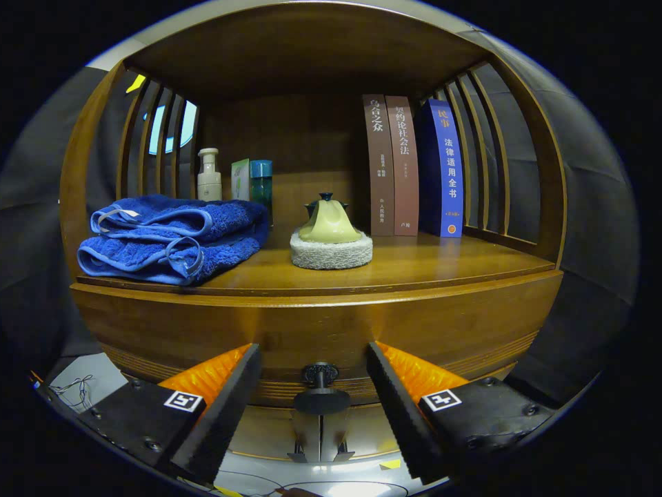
the pale pump bottle at pixel <208, 174> camera depth	0.330 metres
3D dist point <279, 129> to the small green box at pixel <240, 179>	0.182 metres
the small yellowish teapot at pixel <327, 219> camera range	0.189 metres
depth of the countertop at pixel <422, 265>	0.183 metres
direct distance the small yellowish teapot at pixel <327, 219>–the pale pump bottle at pixel <208, 174>	0.277 metres
the countertop at pixel <422, 265> → the wooden cabinet at pixel <317, 325> length	0.110 metres
depth diff point <316, 267> - the wooden cabinet at pixel <317, 325>	0.054 metres
